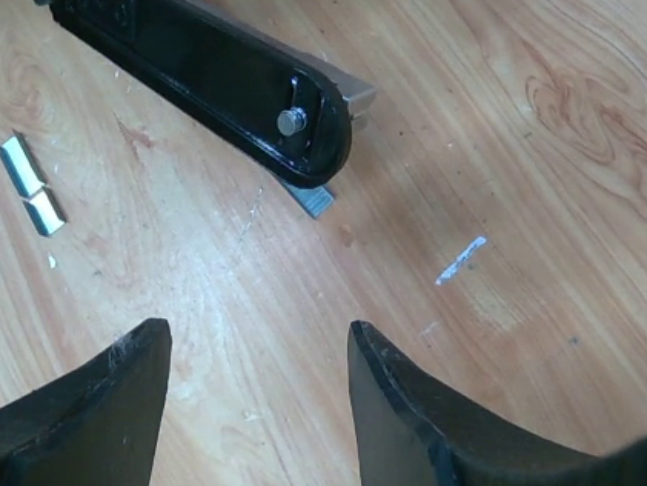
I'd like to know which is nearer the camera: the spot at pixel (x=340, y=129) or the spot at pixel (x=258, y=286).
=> The spot at pixel (x=340, y=129).
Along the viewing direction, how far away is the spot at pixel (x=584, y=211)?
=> About 23.7 centimetres.
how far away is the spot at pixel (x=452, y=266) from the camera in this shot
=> About 24.3 centimetres.
